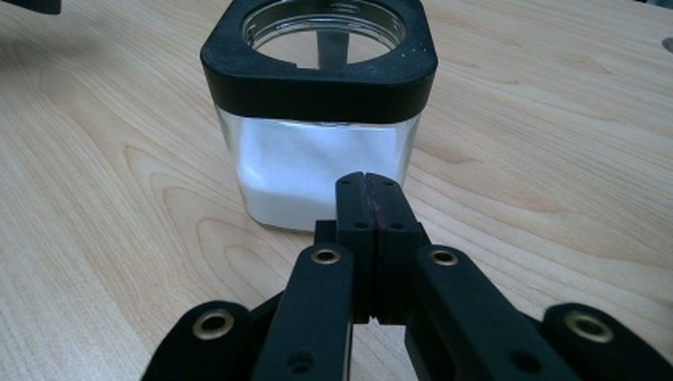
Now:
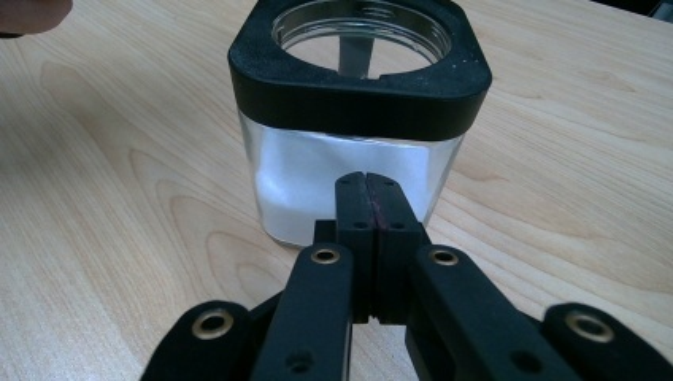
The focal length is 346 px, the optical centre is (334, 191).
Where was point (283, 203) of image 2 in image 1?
[262, 188]
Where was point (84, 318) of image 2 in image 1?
[87, 298]
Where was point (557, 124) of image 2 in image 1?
[532, 107]
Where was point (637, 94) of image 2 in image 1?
[612, 76]
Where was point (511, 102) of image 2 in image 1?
[489, 88]
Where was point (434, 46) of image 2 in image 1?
[395, 38]
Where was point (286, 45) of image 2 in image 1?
[260, 41]
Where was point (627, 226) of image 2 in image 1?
[593, 200]
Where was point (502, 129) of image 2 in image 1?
[478, 114]
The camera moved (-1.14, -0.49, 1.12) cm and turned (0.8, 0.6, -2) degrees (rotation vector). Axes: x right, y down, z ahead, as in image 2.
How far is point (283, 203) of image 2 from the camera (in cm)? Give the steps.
Same point in image 1: (262, 188)
Lens distortion: small
Without the rotation = (262, 188) rotated by (-0.8, -0.6, 2) degrees = (258, 190)
Disparity in x = 258 - 283 = -25 px
Pixels from centre = 258 - 334 = -76 px
Depth = (focal length * move right - pixels from centre * move ahead) / disparity = (346 * (-1.14) - (-76) * 1.12) / (-25) = (-394.44 - (-85.12)) / (-25) = -309.32 / (-25) = 12.4 cm
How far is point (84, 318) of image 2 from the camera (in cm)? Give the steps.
Same point in image 1: (87, 298)
Lens distortion: small
Without the rotation = (87, 298) rotated by (-0.8, -0.6, 2) degrees = (77, 295)
Disparity in y = 295 - 318 = -23 px
Pixels from centre = 295 - 191 = 104 px
Depth = (focal length * move down - pixels from centre * move ahead) / disparity = (346 * (-0.49) - 104 * 1.12) / (-23) = (-169.54 - 116.48) / (-23) = -286.02 / (-23) = 12.4 cm
